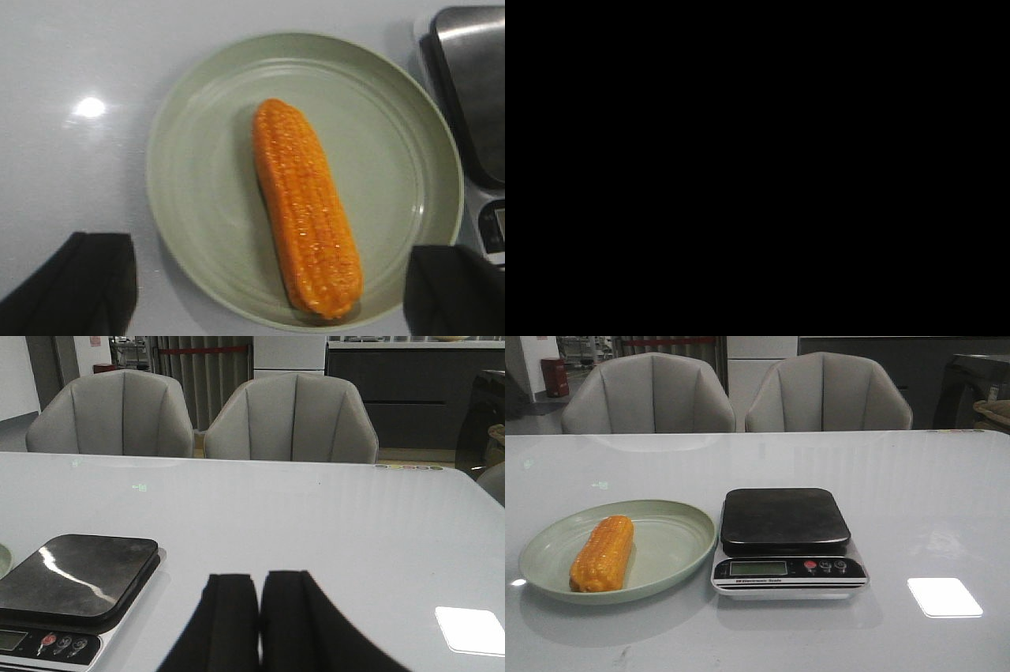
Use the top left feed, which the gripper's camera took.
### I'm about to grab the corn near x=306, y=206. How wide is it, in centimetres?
I'd say 4 centimetres.

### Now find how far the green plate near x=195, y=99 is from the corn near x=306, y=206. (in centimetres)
~10 centimetres

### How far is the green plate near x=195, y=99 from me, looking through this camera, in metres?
It's about 0.32 metres away.

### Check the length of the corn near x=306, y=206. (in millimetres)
Estimated 133 millimetres.

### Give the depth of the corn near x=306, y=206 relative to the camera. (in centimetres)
Depth: 28 centimetres.

